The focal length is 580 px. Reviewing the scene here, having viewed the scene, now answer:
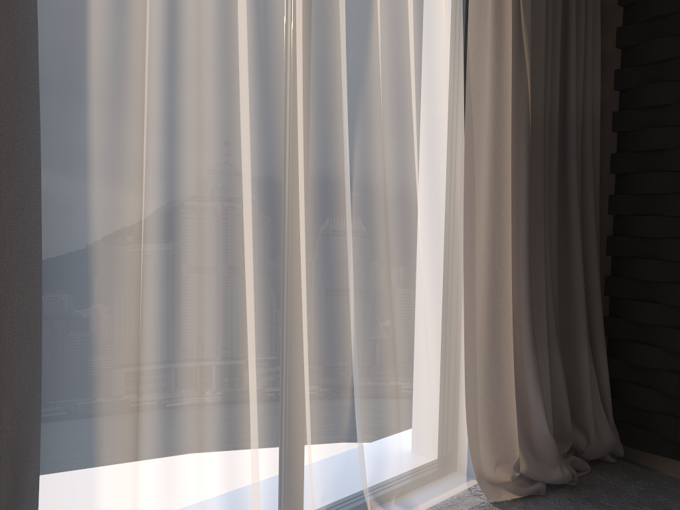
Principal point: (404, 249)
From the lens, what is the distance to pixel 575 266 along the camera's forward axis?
267cm

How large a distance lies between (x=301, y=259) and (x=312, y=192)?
24 cm

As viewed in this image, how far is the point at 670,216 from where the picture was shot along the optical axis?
2613 mm

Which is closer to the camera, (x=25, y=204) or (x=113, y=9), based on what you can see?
(x=25, y=204)

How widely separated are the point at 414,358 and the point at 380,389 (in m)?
0.19

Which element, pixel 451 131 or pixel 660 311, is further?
pixel 660 311

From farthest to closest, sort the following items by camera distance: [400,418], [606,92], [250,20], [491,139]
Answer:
[606,92]
[491,139]
[400,418]
[250,20]

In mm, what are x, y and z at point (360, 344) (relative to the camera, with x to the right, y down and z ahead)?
(-152, 329, 2009)

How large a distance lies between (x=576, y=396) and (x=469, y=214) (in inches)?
41.1

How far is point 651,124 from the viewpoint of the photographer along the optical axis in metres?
2.70

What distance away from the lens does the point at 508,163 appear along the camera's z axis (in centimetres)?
236

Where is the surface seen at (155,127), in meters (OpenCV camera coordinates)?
(-0.63, -0.31, 1.48)

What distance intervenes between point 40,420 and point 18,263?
1.08 feet

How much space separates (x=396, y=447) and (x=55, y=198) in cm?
136

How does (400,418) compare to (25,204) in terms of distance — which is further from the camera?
(400,418)

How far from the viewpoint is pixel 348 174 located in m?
1.82

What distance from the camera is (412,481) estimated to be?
2.23m

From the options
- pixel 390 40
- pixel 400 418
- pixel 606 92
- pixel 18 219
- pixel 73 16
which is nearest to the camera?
pixel 18 219

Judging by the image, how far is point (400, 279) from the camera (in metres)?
2.09

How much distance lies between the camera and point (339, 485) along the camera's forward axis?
192 centimetres

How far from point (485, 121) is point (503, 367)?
39.3 inches

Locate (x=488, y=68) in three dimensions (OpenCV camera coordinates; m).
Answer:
(0.34, -0.73, 2.34)

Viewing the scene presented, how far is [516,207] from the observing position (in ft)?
7.91
